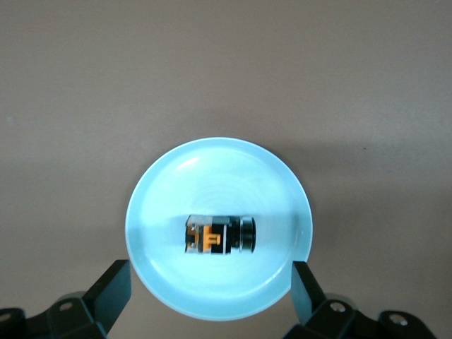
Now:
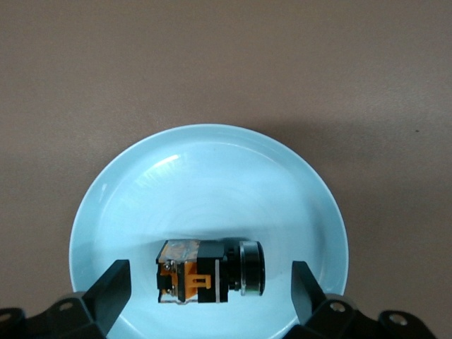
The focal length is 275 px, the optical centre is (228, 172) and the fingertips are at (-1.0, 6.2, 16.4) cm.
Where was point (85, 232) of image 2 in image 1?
[136, 207]
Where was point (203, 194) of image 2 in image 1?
[217, 184]
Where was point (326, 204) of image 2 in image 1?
[300, 197]
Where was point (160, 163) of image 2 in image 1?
[189, 162]
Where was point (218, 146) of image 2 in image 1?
[229, 152]
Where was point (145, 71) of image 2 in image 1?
[182, 99]
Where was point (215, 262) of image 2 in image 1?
[224, 227]
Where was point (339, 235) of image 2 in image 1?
[307, 219]
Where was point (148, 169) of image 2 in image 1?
[180, 166]
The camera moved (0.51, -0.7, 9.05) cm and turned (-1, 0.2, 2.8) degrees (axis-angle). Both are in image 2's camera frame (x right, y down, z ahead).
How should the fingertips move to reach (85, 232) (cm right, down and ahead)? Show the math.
Same point in image 1: (136, 207)
Lens distortion: small
Without the rotation = (136, 207) rotated by (1, -0.2, -2.8) degrees = (137, 207)
Shift in x = 137 - 85 = 52 px
Pixels from centre = 137 - 228 = -91 px
Depth = (focal length · move right - pixels from centre · move ahead) / shift = (275 · 0.51 - (-91) · 9.05) / 52 = (140.25 - (-823.55)) / 52 = 963.8 / 52 = 18.5 cm
Right of the camera = (x - centre x) · depth / focal length = (85 - 228) · 18.5 / 275 = -9.6 cm
Down from the camera = (y - centre y) · depth / focal length = (232 - 172) · 18.5 / 275 = 4.0 cm
Offset = (right, down, depth) - fingertips = (-9.6, 4.0, 18.5) - (-1.0, 6.2, 16.4) = (-8.6, -2.2, 2.1) cm
Between the fingers? no
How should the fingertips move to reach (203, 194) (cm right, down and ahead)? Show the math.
Same point in image 1: (217, 184)
Lens distortion: small, but the shift is too small to rely on once the turn is undone
Estimated depth ≈ 19.1 cm
Right of the camera = (x - centre x) · depth / focal length = (203 - 228) · 19.1 / 275 = -1.7 cm
Down from the camera = (y - centre y) · depth / focal length = (194 - 172) · 19.1 / 275 = 1.5 cm
Offset = (right, down, depth) - fingertips = (-1.7, 1.5, 19.1) - (-1.0, 6.2, 16.4) = (-0.7, -4.7, 2.7) cm
Between the fingers? no
